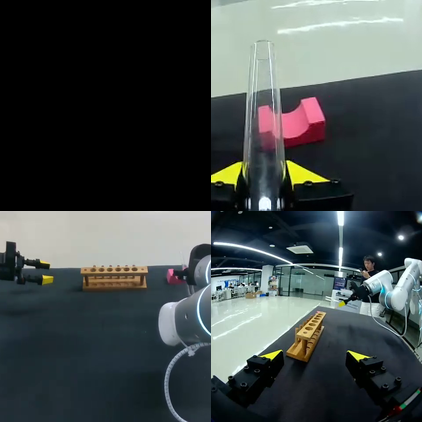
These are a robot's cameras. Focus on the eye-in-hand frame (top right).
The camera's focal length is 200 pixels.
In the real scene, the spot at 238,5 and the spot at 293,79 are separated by 94.4 inches, point to point.
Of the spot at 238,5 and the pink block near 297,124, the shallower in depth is the pink block near 297,124.
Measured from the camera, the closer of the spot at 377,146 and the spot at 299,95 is the spot at 377,146.
